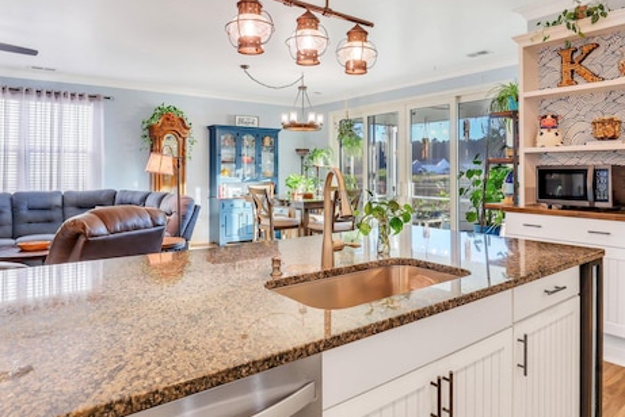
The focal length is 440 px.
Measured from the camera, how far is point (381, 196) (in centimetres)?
689

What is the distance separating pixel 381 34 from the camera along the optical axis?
14.1ft

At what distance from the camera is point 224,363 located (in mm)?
860

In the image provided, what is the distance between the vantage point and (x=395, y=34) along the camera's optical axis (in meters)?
4.32

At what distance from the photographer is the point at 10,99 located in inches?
225

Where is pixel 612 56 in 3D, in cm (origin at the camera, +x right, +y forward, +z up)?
(221, 320, 113)

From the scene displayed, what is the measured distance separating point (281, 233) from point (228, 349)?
259 inches

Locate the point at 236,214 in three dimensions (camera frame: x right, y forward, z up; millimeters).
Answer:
(-1236, 7233, -87)

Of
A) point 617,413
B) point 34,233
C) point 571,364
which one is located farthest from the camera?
point 34,233

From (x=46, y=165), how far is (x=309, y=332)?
6.18 meters

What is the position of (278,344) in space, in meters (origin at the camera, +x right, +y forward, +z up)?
(-0.07, 0.95, -0.29)

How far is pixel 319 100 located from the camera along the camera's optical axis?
26.4 feet

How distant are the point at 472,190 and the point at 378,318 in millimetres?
4858

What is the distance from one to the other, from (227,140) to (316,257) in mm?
5827

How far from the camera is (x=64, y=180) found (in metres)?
6.14

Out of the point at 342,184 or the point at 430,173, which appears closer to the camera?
the point at 342,184

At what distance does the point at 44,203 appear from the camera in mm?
5667

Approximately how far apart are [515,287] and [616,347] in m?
2.10

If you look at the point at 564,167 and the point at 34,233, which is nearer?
the point at 564,167

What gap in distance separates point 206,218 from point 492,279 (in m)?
6.33

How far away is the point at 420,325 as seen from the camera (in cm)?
124

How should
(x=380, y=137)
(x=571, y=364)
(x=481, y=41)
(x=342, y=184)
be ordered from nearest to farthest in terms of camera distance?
1. (x=342, y=184)
2. (x=571, y=364)
3. (x=481, y=41)
4. (x=380, y=137)

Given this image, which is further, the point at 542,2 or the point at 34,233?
the point at 34,233
